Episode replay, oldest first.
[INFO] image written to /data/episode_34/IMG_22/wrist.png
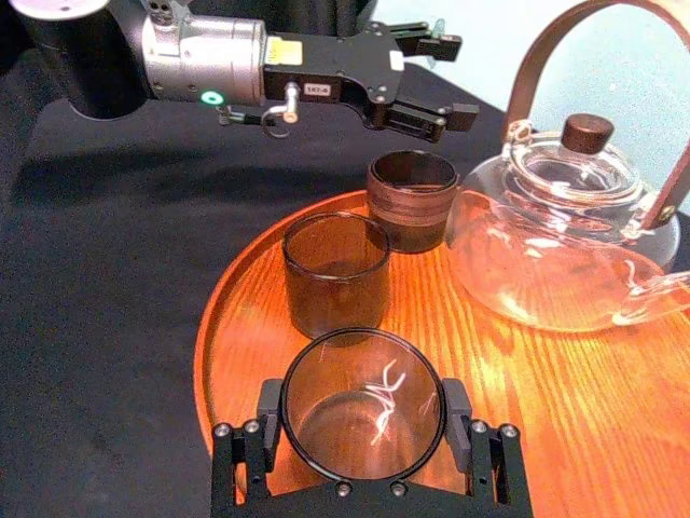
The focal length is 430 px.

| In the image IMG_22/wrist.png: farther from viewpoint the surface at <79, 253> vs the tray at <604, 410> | The surface at <79, 253> |
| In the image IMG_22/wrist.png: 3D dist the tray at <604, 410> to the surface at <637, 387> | 3.1 cm |
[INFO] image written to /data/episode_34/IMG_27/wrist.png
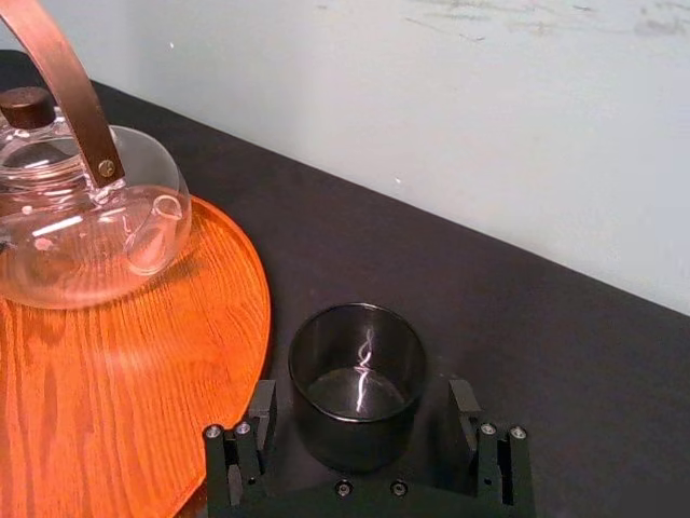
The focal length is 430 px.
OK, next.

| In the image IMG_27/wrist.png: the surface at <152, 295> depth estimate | 29.8 cm |
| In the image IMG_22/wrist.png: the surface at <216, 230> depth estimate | 38.4 cm |
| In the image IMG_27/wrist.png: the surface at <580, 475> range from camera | 21.6 cm |
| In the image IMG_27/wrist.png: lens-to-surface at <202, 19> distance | 41.2 cm |
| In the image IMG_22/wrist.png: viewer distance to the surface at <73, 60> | 27.2 cm |
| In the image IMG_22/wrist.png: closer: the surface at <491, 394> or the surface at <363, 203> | The surface at <491, 394> |
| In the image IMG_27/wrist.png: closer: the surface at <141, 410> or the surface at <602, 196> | The surface at <141, 410> |
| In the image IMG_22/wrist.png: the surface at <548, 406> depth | 24.3 cm |
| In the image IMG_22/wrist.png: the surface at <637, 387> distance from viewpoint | 25.1 cm |
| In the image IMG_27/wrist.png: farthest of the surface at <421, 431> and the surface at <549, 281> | The surface at <549, 281> |
